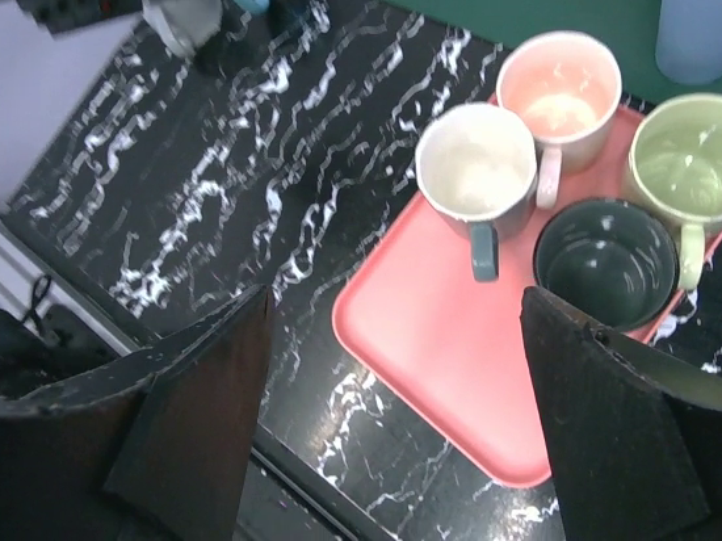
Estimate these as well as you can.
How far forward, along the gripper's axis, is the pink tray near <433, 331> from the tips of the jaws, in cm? In the pointing direction, the distance still to close between the jaws and the pink tray near <433, 331> is 13.3cm.
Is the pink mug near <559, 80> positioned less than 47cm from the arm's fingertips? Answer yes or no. Yes
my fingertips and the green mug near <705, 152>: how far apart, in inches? The Euclidean distance from the gripper fingertips to the green mug near <705, 152> is 13.1in.
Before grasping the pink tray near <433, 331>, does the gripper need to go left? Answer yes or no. No
